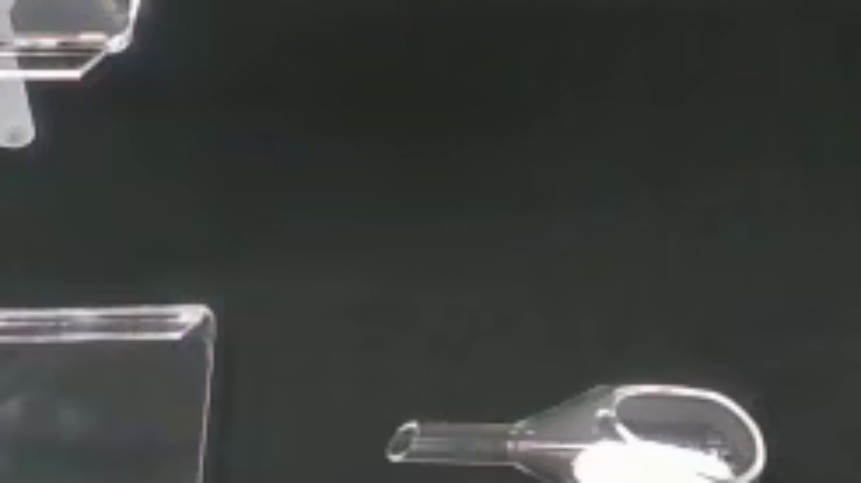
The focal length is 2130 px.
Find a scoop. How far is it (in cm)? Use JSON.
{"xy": [617, 453], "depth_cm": 60.3}
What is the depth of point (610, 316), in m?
0.659
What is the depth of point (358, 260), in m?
0.674
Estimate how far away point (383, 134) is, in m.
0.719
